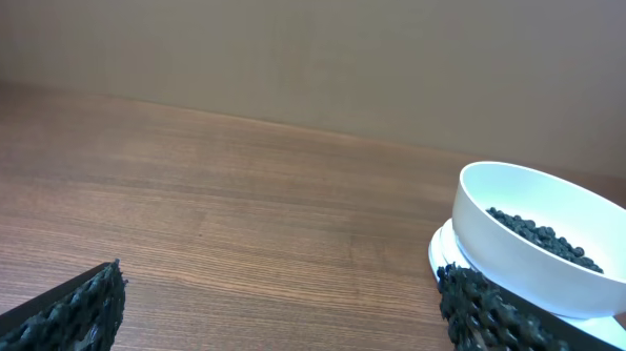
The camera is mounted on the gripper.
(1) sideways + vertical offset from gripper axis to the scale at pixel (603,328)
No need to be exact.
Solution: It needs 26 cm right and 17 cm down.
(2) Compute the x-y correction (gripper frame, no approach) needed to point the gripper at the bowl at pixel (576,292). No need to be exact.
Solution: Go 21 cm right and 12 cm down.
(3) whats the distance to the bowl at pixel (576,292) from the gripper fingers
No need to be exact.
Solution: 26 cm in a straight line.
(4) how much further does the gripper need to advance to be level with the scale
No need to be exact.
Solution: It's 12 cm.
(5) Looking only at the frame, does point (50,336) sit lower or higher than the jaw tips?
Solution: Point (50,336) is lower in the frame.
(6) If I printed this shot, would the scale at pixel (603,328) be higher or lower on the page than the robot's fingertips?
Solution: The scale at pixel (603,328) is lower in the shot.
